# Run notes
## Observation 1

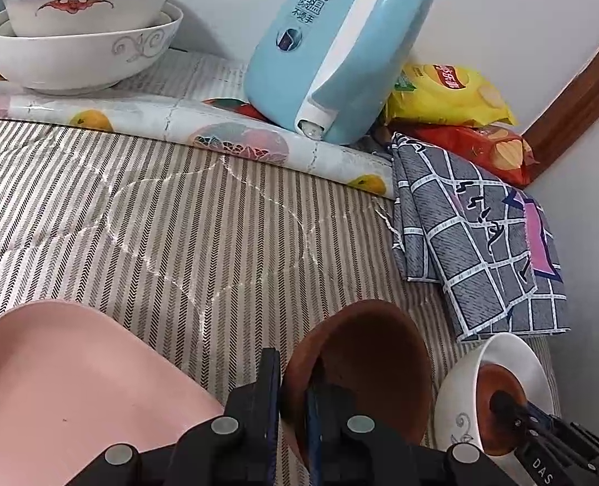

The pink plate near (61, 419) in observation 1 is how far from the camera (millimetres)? ~115 mm.
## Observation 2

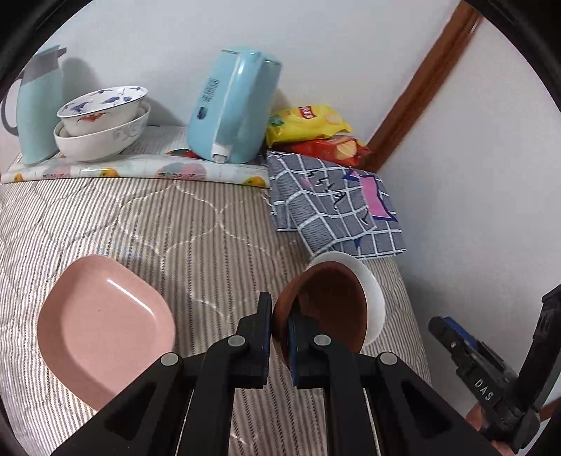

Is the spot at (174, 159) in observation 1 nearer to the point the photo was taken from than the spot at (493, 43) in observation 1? Yes.
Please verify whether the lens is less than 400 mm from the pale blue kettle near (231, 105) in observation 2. Yes.
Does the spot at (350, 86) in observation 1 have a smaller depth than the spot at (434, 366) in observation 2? Yes.
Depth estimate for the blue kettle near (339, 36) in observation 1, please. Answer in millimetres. ~235 mm.
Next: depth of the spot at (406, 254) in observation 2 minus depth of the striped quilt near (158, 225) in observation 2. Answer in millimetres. ~241 mm.
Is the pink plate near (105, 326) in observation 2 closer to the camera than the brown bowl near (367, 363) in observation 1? No.
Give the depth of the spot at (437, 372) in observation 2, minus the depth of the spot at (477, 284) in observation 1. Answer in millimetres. 108 mm.
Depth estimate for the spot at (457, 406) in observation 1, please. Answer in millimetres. ~177 mm.
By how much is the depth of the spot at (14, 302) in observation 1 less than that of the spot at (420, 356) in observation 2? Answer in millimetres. 151 mm.
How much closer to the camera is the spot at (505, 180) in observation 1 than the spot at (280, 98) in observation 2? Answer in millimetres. 81 mm.
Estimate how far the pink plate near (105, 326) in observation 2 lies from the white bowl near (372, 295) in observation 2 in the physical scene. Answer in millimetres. ~318 mm.
